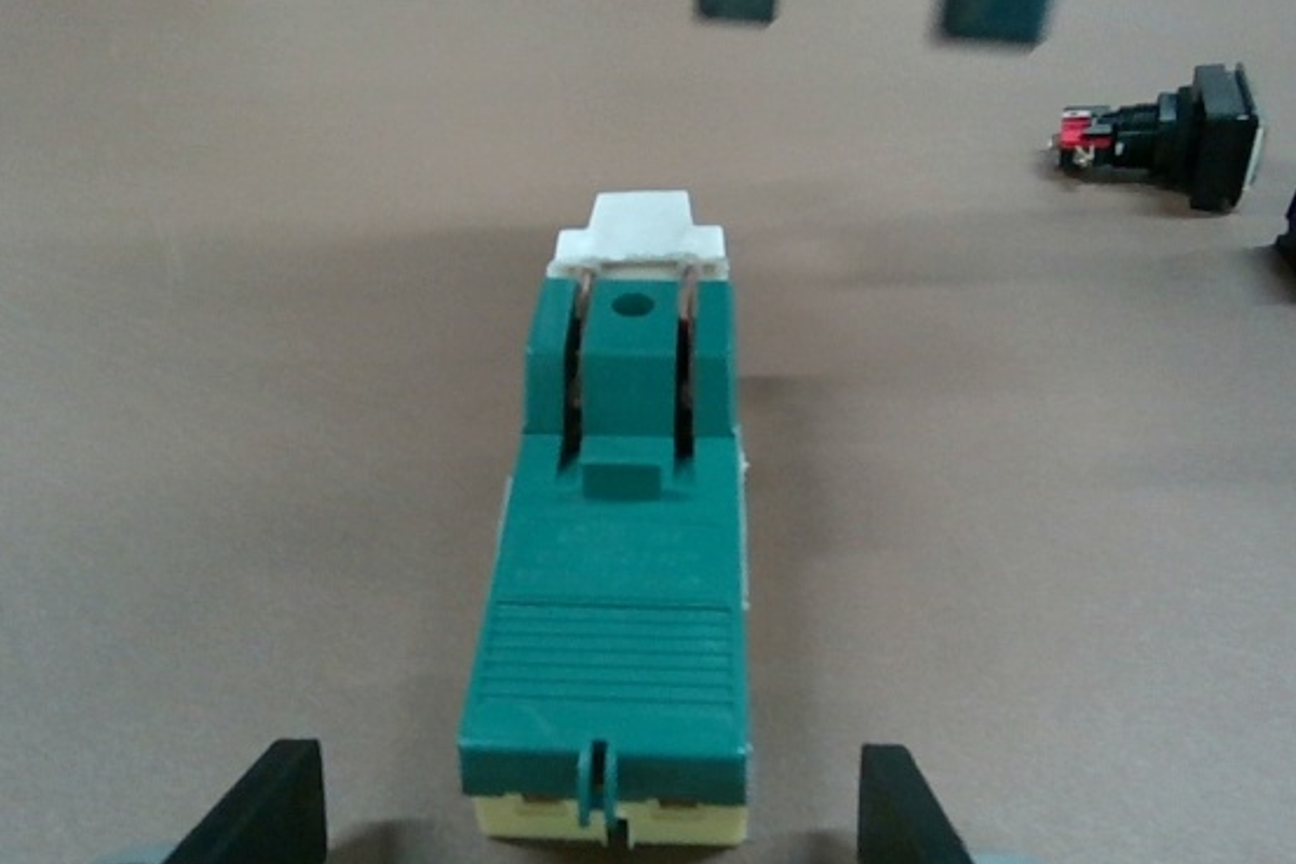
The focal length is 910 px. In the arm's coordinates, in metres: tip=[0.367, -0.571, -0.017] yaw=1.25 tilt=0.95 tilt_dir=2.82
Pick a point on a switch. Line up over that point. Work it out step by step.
Switch: pixel (621, 585)
Going straight down, the gripper lands at: (591, 795)
Gap right in the picture ≈ 0.007 m
Gap up in the picture ≈ 0.017 m
Picture right, in the arm's axes = (cos(yaw), sin(yaw)) = (cos(1.25), sin(1.25)) = (0.315, 0.949)
Picture up, in the arm's axes = (-sin(yaw), cos(yaw)) = (-0.949, 0.315)
Move = gap right × picture right + gap up × picture up = 0.007 × (0.315, 0.949) + 0.017 × (-0.949, 0.315) = (-0.014, 0.012) m
New position = tip + move = (0.367, -0.571) + (-0.014, 0.012) = (0.353, -0.559) m
Distance to move = √((-0.014)² + 0.012²) = 0.018 m
Lined up before moving (within 0.02 m)? 0.018 < 0.02, so yes
